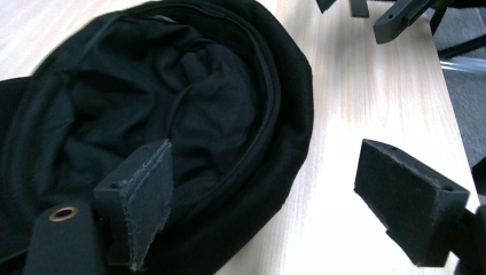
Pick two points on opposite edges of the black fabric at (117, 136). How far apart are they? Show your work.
Real span: about 20.5 cm
Edge pixels: (7, 136), (310, 136)
Span in the image = 310 - 7 = 303 px
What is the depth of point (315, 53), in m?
0.28
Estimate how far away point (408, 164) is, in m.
0.07
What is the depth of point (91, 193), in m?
0.17
